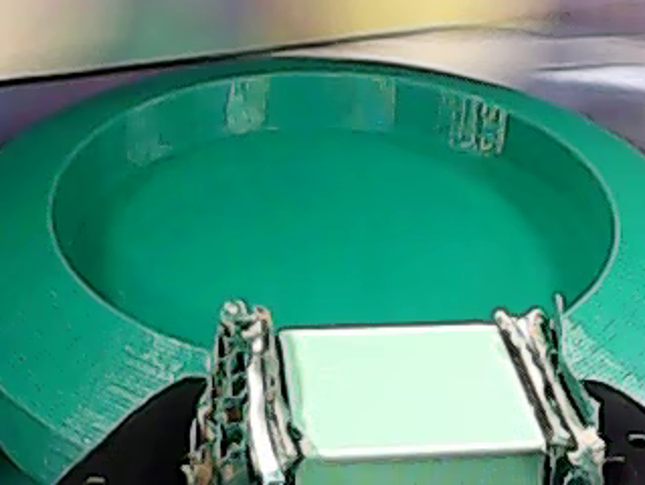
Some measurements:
the point at <336, 83> distance to camera - 30.0 cm
farther from camera (the point at <209, 87> vs the point at <587, 51>) - The point at <587, 51>
the point at <557, 3> depth from viewpoint - 35.9 cm
the point at <312, 15> distance from lens - 33.6 cm
Distance (the point at <425, 95>, the point at <336, 83>) - 2.0 cm
camera range to the point at <53, 71> - 32.2 cm
the point at <425, 95> depth estimate - 29.7 cm
